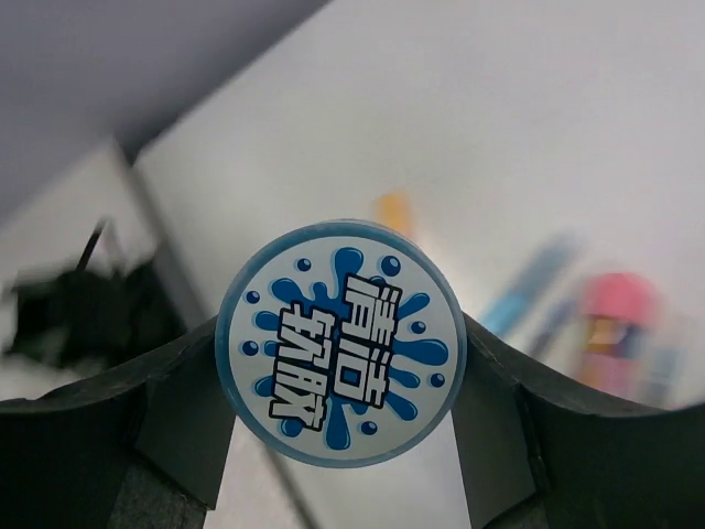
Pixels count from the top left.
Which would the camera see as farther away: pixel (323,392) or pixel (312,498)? pixel (312,498)
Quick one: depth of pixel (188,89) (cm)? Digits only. 56.9
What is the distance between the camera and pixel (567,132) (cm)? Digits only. 39.3
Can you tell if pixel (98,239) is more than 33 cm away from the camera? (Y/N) Y.
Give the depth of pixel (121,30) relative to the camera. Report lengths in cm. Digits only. 48.6
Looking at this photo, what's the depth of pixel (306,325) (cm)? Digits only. 10.1
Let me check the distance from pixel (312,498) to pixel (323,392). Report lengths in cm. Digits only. 31.1
